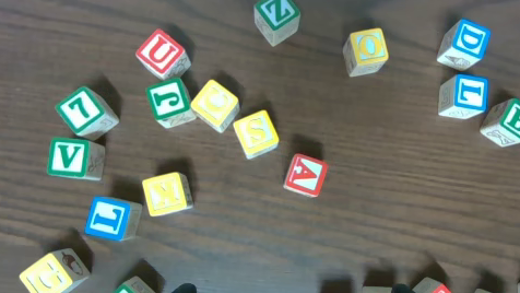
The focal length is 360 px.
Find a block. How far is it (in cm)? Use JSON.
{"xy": [58, 272], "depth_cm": 27.4}
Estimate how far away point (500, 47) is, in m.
0.35
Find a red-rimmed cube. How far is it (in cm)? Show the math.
Pixel: (307, 170)
Endpoints: (300, 192), (312, 157)
Size in the image = √((312 - 300)² + (192 - 157)²) = 37 px
Real size ≈ 3.1 cm
Distance = focal length × real size / size in the image = 360 × 3.1 / 37 = 30.2 cm
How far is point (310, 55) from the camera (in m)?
0.33
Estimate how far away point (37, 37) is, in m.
0.32
